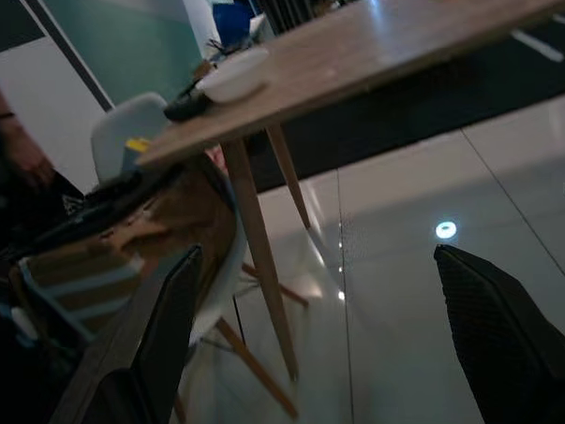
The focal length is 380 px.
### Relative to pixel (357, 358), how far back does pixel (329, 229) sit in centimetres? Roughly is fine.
42

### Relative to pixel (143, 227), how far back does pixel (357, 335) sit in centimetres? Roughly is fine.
33

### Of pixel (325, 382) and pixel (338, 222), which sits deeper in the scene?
pixel (338, 222)

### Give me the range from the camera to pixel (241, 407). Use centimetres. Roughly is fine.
95

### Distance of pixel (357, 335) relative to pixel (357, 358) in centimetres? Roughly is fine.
6

